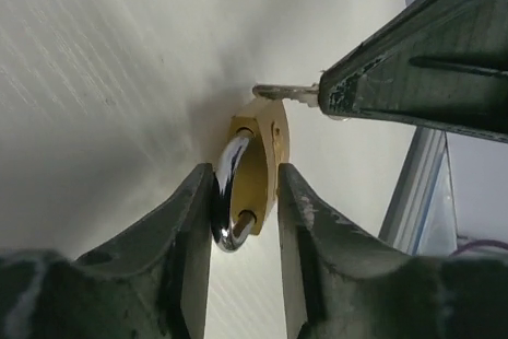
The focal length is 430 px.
Input: From the wrist camera view, how far is the brass padlock from the fingertips? Round it.
Output: 0.01 m.
